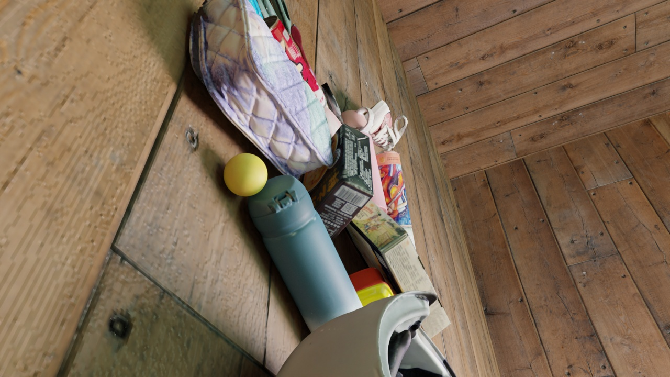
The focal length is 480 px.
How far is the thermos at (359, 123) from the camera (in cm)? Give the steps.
Edge pixels: (354, 110), (382, 209)
True span across the line of sight ≈ 17.4 cm
Apparent span = √((382 - 354)² + (209 - 110)²) = 103 px
Distance from the camera = focal length · true span / apparent span = 480 · 17.4 / 103 = 81.1 cm
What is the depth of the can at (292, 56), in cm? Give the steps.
Edge pixels: (265, 18), (327, 105)
True span across the line of sight ≈ 14.1 cm
Apparent span = √((327 - 265)² + (105 - 18)²) = 107 px
Distance from the camera = focal length · true span / apparent span = 480 · 14.1 / 107 = 63.3 cm
